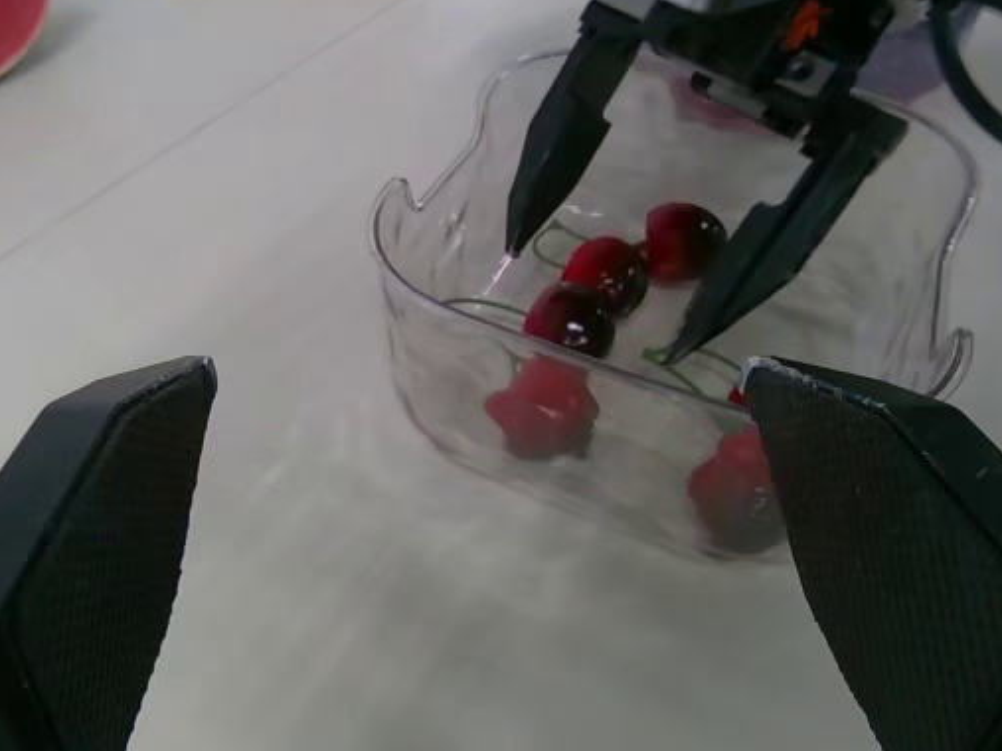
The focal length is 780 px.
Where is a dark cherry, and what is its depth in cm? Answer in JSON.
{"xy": [607, 265], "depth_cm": 27.1}
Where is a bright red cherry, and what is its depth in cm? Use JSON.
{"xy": [686, 236], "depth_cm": 27.9}
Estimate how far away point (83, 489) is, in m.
0.065
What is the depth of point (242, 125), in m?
0.385
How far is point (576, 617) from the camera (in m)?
0.204
